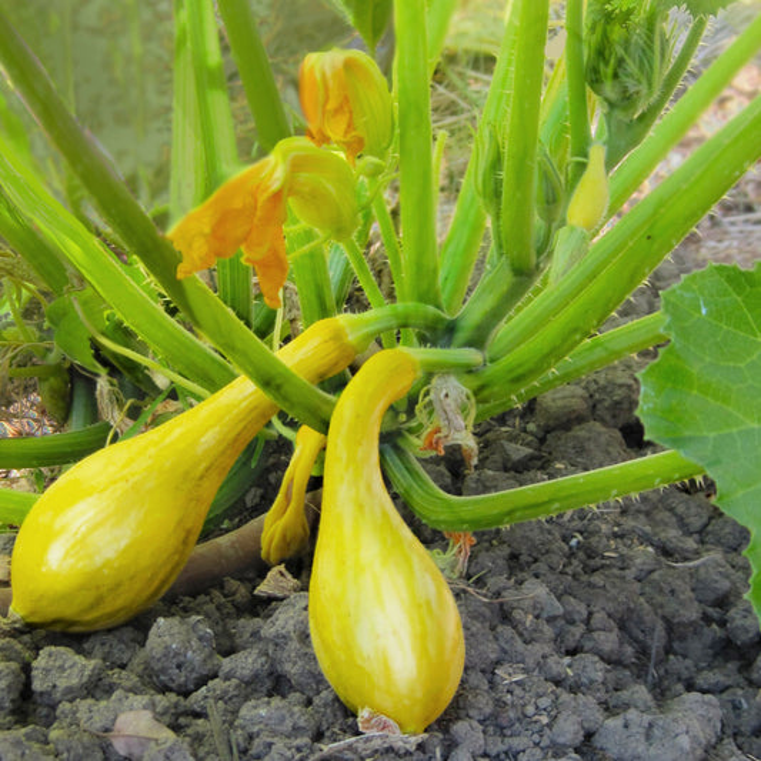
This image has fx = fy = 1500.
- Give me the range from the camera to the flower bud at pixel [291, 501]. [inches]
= 32.6
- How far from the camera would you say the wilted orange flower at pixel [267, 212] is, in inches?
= 25.1
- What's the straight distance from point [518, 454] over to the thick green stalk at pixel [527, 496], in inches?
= 7.0
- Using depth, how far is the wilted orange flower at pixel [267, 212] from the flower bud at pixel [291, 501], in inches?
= 9.3
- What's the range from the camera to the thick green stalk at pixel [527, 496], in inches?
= 30.3
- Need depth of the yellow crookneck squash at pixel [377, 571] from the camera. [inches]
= 27.4
